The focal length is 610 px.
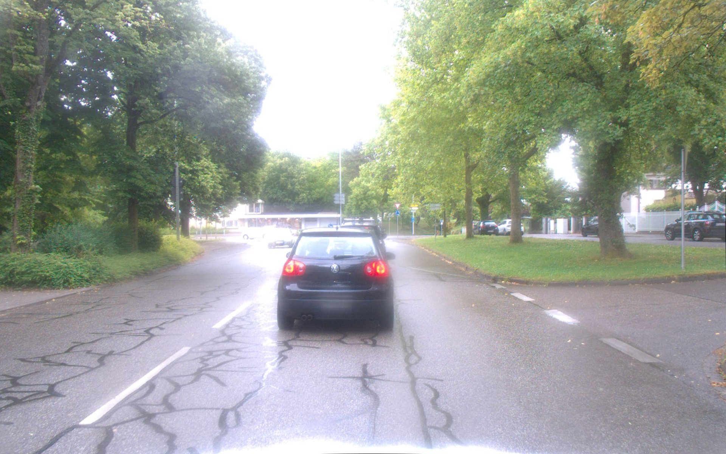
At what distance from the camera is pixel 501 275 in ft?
59.7

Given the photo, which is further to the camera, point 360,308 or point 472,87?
point 472,87

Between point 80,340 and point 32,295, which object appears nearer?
point 80,340

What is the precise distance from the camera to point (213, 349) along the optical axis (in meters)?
7.53

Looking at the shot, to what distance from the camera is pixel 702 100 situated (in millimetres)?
15445

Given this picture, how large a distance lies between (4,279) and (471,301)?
475 inches

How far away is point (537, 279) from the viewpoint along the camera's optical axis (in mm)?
16879

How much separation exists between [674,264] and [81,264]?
1640 centimetres

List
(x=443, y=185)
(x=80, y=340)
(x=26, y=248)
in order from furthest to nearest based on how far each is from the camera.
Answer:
1. (x=443, y=185)
2. (x=26, y=248)
3. (x=80, y=340)

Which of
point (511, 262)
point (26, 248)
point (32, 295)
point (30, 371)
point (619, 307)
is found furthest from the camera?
point (511, 262)

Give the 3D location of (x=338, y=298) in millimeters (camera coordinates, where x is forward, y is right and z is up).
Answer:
(8412, -414, -989)

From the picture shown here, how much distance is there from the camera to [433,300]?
12.6 meters

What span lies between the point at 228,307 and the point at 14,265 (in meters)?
8.08

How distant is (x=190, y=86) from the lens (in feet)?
73.4

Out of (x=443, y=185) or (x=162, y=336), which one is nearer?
(x=162, y=336)

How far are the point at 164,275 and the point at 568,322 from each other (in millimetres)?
14415

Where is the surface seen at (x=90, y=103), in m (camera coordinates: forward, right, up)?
(21.15, -9.65, 3.97)

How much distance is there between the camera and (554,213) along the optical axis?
74.2 metres

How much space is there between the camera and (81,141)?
2476 cm

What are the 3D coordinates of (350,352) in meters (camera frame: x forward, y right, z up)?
(8.17, -0.24, -1.64)

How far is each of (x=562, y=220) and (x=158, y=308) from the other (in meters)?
56.6

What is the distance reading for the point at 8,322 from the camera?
10328 millimetres

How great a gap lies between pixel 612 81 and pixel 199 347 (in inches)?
513
